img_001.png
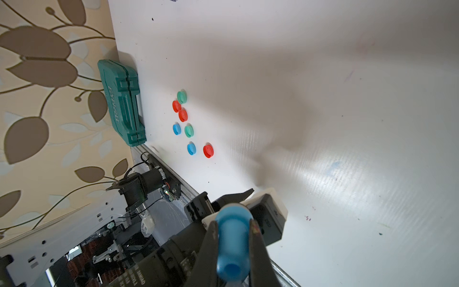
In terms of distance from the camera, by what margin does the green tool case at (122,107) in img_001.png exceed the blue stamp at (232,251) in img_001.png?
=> It's 43.3 centimeters farther away.
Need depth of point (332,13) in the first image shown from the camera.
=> 15.2 centimeters.
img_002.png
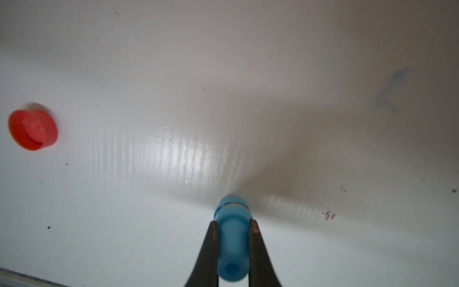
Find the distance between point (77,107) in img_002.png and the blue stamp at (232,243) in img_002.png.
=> I get 12.7 centimeters.
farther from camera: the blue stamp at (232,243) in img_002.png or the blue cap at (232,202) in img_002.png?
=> That's the blue cap.
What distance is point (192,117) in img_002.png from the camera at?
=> It's 10.5 centimeters away.
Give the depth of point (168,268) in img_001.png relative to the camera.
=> It's 15.9 centimeters away.
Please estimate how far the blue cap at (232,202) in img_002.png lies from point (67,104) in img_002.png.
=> Approximately 12.7 centimeters.
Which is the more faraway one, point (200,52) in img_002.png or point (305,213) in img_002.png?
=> That's point (305,213) in img_002.png.
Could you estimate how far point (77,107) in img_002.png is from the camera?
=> I'd estimate 10.7 centimeters.
